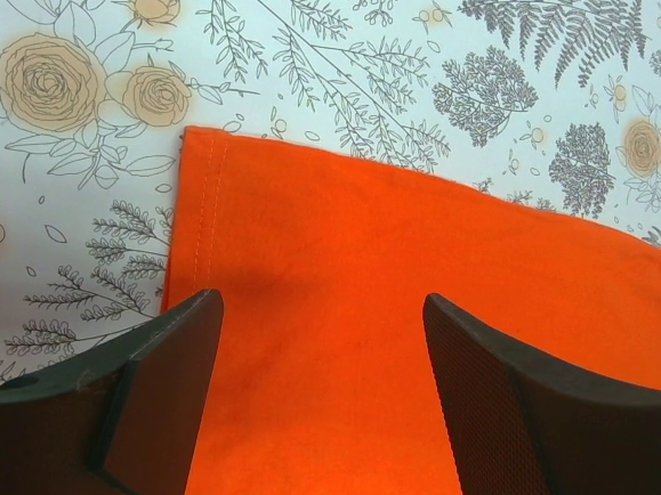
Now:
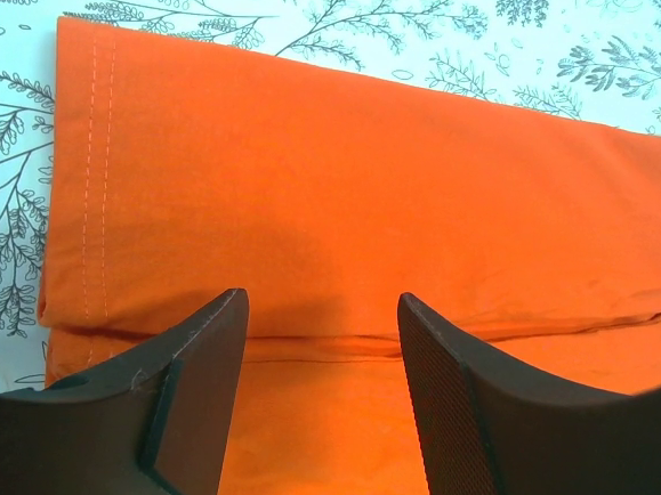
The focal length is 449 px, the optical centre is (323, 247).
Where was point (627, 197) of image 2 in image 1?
[642, 364]
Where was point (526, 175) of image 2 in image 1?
[564, 339]
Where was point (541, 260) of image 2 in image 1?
hidden
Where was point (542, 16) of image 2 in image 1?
[599, 209]
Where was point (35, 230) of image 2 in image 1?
hidden
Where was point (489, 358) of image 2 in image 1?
on the gripper
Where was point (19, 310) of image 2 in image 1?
hidden
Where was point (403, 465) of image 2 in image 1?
out of view
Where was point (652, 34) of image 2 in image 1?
out of view
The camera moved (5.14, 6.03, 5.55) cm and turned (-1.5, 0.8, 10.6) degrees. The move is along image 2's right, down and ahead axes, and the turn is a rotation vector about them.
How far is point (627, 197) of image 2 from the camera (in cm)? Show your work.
Same point in image 1: (642, 364)
Lens distortion: small
With the camera's turn undone = (642, 364) rotated by (1.5, -0.8, -10.6) degrees = (646, 291)
Parallax in y = 291 − 197 = 94 px
Pixels from centre = 291 − 247 = 44 px
Depth = (focal length × move down − pixels from centre × move ahead) / parallax = (449 × 6.03 − 44 × 5.55) / 94 = (2707.47 − 244.2) / 94 = 2463.27 / 94 = 26.2 cm
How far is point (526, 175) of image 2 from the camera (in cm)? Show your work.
Same point in image 1: (564, 339)
Lens distortion: small
With the camera's turn undone = (564, 339) rotated by (1.5, -0.8, -10.6) degrees = (567, 282)
Parallax in y = 282 − 175 = 107 px
Pixels from centre = 282 − 247 = 35 px
Depth = (focal length × move down − pixels from centre × move ahead) / parallax = (449 × 6.03 − 35 × 5.55) / 107 = (2707.47 − 194.25) / 107 = 2513.22 / 107 = 23.5 cm
